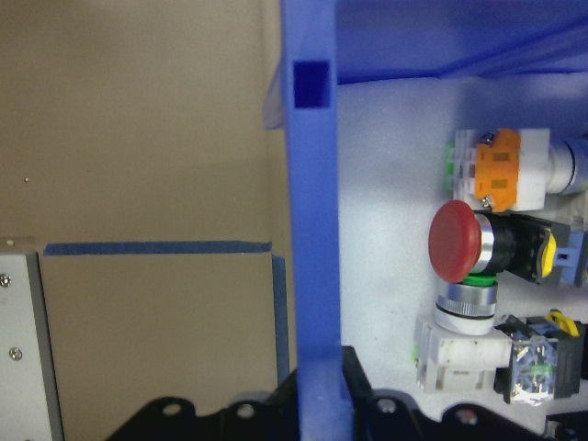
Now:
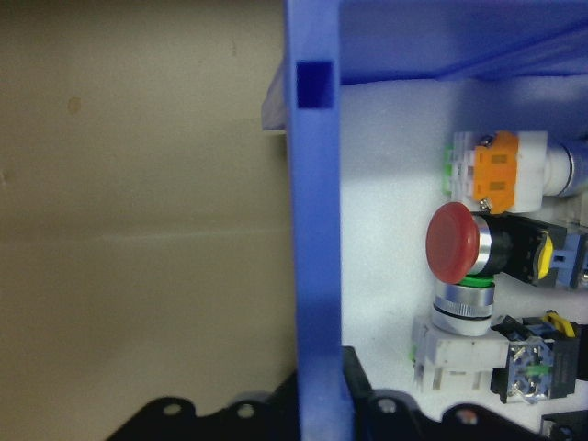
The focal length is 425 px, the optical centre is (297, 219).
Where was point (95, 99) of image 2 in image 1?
out of view
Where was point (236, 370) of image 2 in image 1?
[178, 47]
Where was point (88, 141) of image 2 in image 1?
out of view
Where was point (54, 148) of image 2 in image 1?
out of view
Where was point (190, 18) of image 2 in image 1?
out of view
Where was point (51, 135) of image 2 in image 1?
out of view
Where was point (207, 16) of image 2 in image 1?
out of view
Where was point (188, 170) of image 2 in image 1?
out of view
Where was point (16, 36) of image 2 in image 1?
out of view
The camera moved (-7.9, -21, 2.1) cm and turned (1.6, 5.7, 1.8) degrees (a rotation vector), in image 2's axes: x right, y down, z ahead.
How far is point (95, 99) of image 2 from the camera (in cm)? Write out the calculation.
Same point in image 1: out of view, so can't triangulate
Depth by eye ≈ 24.8 cm
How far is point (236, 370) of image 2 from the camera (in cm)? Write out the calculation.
Same point in image 1: (178, 47)
Lens distortion: small
Corrected for the turn = (178, 47) rotated by (-1.6, -5.7, -1.8) degrees = (127, 60)
Parallax in y = 60 - 370 = -310 px
Pixels from centre = 60 - 219 = -159 px
Depth = (focal length · move down - pixels from centre · move ahead) / parallax = (425 · (-21) - (-159) · 2.1) / (-310) = (-8925 - (-333.9)) / (-310) = -8591.1 / (-310) = 27.7 cm
